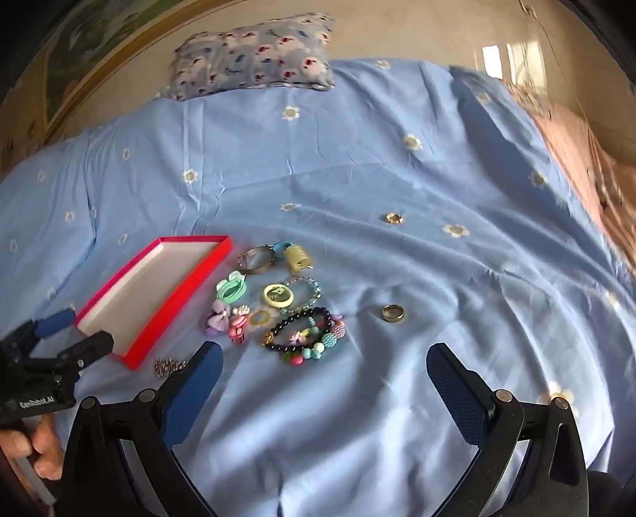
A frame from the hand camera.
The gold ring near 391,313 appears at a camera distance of 238mm.
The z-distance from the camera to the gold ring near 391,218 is 408mm.
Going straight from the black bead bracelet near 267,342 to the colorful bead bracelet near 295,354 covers 33mm.
